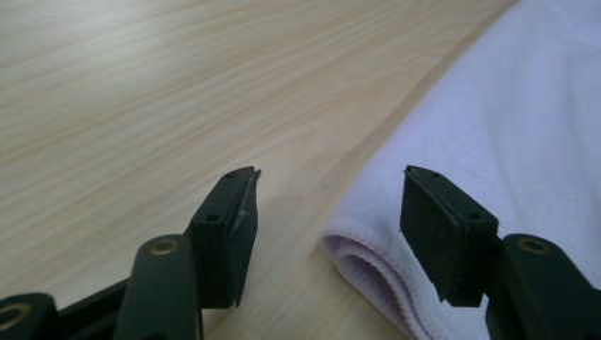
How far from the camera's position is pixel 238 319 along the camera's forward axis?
11.2 centimetres

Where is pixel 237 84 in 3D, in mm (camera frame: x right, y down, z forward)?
(-34, -46, 165)

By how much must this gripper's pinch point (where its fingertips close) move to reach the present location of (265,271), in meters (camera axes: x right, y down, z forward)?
(-0.024, 0.033, 0.009)

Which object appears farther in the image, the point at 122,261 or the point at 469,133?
the point at 469,133

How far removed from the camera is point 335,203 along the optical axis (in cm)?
14.5

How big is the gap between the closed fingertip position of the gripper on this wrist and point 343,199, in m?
0.025

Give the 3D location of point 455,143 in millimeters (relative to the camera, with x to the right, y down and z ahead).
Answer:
(87, -15, 172)

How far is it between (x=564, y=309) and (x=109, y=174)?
145 millimetres

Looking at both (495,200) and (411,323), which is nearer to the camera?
(411,323)

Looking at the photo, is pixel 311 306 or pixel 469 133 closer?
pixel 311 306

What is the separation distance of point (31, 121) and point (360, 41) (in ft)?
0.617

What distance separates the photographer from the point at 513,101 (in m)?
0.210

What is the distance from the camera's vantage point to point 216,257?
7.0cm

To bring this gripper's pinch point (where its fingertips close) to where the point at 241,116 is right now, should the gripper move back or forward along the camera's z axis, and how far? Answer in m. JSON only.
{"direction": "forward", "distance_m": 0.042}

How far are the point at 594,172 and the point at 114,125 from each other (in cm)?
28.2

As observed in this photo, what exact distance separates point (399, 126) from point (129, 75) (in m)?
0.145

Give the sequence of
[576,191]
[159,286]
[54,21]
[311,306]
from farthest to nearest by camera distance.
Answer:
[576,191]
[54,21]
[311,306]
[159,286]

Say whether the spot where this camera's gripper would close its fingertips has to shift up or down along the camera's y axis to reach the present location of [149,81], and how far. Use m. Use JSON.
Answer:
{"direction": "up", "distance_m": 0.052}

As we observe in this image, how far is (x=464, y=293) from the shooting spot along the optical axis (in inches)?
2.91

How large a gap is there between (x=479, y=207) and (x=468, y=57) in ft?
0.605

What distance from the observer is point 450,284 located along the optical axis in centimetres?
7.4

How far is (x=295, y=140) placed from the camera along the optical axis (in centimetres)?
15.7

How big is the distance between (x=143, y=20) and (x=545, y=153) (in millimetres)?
256

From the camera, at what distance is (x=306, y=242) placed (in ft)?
0.434

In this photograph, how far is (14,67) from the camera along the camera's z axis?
138 mm

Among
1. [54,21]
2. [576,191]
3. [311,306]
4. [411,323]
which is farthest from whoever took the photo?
[576,191]

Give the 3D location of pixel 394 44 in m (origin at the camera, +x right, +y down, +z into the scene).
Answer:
(0.068, -0.091, 0.221)
